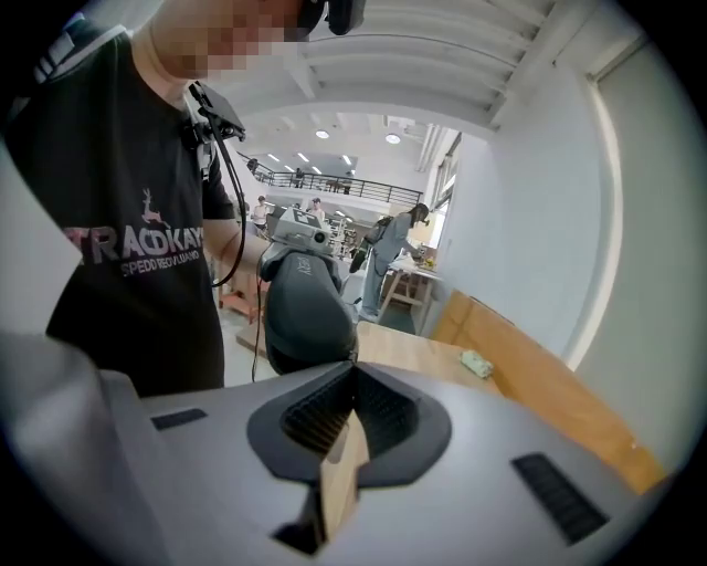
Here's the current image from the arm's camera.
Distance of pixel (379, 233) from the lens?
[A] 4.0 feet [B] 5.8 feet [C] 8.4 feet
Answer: [B]
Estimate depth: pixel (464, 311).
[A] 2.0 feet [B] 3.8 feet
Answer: [B]
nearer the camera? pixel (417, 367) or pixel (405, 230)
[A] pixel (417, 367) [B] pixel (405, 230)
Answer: [A]
